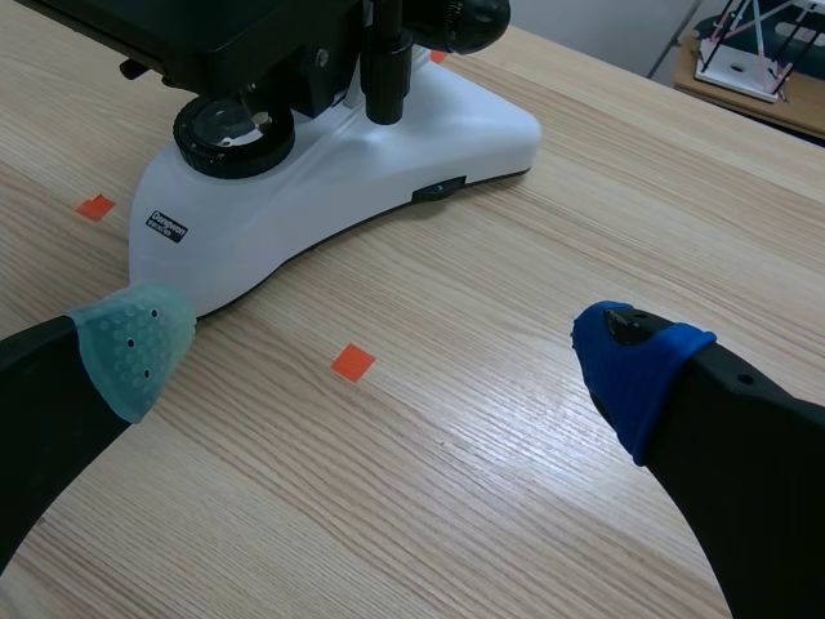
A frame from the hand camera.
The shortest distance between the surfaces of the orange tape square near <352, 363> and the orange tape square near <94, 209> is 20 centimetres.
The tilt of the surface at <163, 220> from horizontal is 22°.
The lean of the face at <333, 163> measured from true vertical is 51°.
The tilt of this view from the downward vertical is 30°.
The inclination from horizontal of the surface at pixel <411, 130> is 19°.
